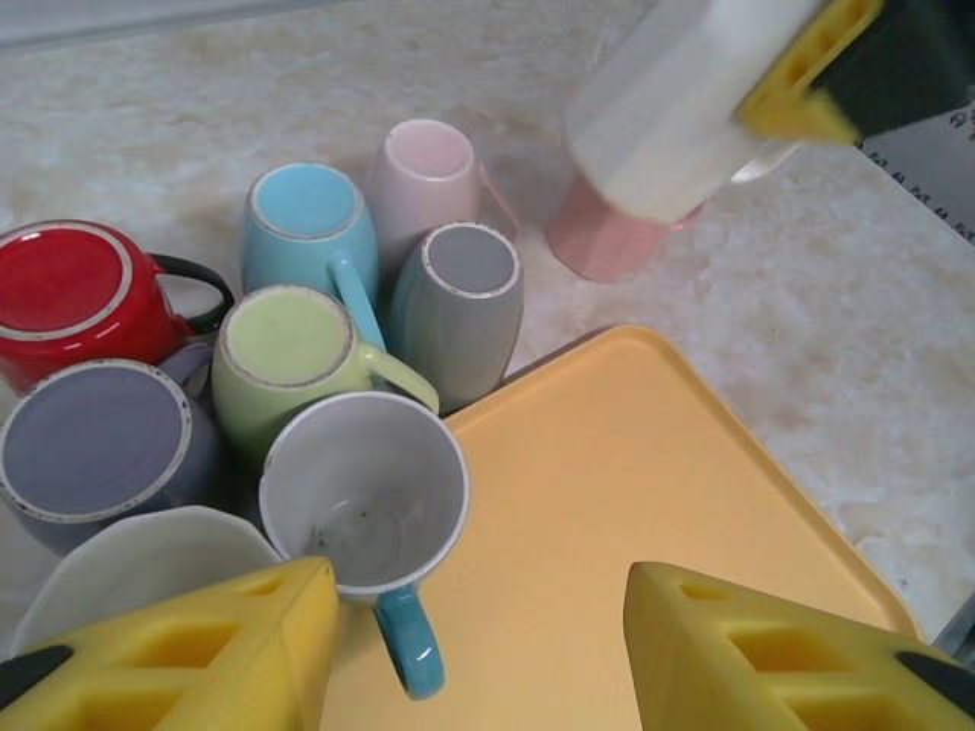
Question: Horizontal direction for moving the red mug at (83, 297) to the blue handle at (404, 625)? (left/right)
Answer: right

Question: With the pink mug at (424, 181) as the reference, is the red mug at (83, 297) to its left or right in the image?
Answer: left

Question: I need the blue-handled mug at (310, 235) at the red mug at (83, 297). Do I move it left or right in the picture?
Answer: left

